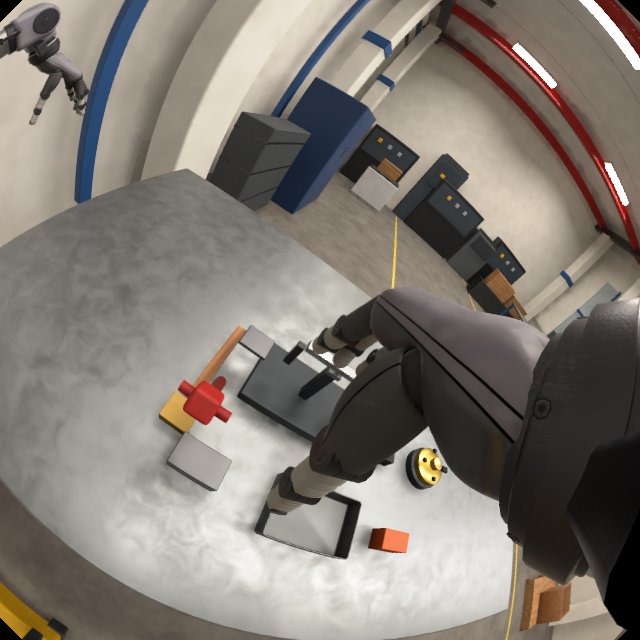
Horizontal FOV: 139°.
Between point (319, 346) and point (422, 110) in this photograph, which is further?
point (422, 110)

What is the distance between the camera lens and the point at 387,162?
484.7 centimetres

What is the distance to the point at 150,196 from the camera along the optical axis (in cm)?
67.4

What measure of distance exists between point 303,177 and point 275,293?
2546mm

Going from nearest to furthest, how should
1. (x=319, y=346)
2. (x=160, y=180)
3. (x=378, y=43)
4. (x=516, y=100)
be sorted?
1. (x=319, y=346)
2. (x=160, y=180)
3. (x=378, y=43)
4. (x=516, y=100)

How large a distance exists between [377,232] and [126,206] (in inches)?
176.11

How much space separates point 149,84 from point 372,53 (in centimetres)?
306.1

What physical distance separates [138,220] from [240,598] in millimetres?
910

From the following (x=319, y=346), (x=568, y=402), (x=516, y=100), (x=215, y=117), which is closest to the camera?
(x=568, y=402)

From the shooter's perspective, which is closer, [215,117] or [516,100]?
[215,117]

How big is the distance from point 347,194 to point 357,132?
8.419 feet

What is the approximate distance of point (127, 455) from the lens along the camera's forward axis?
30.7 cm

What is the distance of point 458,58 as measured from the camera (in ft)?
11.832

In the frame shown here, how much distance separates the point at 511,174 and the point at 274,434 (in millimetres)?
8136

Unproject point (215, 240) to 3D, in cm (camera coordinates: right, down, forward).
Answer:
(-31.6, -24.0, 72.9)

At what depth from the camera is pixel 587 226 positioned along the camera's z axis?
4.754 meters

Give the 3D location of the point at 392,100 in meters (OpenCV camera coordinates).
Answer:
(1.862, -5.636, 4.934)

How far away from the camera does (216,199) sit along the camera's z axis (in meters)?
0.863

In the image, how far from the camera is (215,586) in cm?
24.1

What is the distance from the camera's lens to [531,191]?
199.36 inches

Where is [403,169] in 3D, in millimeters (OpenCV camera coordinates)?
(2116, -3814, 5700)

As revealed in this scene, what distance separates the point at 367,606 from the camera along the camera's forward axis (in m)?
0.308

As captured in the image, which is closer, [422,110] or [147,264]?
[147,264]
